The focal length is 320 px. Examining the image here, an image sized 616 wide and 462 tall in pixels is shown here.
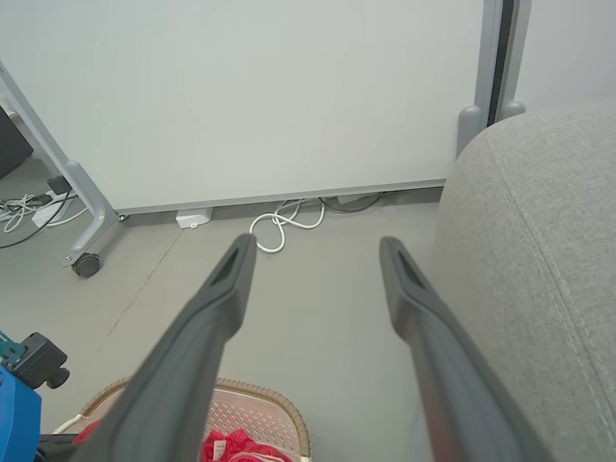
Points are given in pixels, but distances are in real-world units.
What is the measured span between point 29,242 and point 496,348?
1351 millimetres

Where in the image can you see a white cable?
(279, 219)

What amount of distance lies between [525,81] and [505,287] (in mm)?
518

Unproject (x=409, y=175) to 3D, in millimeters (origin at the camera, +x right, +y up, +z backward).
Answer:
(229, 127, -705)

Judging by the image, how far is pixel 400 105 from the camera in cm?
60.2

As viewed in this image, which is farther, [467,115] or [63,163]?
[63,163]

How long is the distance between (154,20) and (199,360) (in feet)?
2.269

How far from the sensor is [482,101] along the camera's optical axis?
574mm

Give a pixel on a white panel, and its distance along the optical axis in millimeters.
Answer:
(233,96), 639 millimeters

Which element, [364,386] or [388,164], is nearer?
[364,386]

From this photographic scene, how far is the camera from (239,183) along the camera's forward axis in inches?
31.10

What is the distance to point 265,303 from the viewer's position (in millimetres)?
647

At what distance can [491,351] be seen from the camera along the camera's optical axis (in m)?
0.204

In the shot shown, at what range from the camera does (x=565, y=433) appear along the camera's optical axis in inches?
5.37

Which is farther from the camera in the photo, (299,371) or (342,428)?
(299,371)

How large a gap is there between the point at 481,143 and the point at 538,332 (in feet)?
0.731

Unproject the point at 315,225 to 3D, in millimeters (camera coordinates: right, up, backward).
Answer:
(18, 14, -793)

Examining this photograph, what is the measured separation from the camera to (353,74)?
1.895ft

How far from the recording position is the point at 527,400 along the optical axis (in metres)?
0.162
